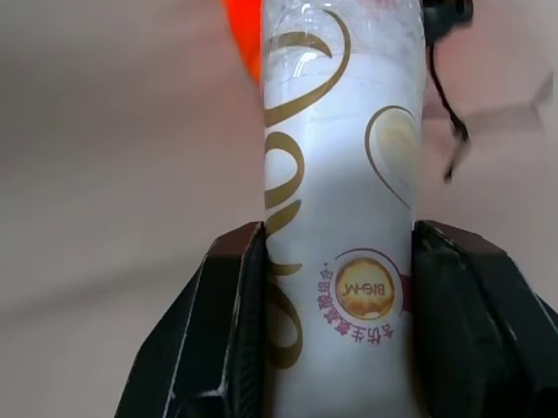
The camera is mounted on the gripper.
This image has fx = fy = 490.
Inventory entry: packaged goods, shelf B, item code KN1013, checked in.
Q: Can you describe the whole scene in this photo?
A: A white cylindrical package with gold swirls and a round printed logo sits between two black gripper fingers. Behind it is a plain, pale, blurry surface, with a bit of bright orange and a thin dark cord near the top.
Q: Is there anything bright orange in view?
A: Yes, something bright orange is partly visible near the top of the photo.
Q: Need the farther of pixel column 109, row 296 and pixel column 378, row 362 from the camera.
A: Pixel column 109, row 296.
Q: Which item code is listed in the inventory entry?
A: The listed item code is KN1013.
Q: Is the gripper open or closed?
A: The gripper's fingers are apart, with an object between them, so it is not fully closed.
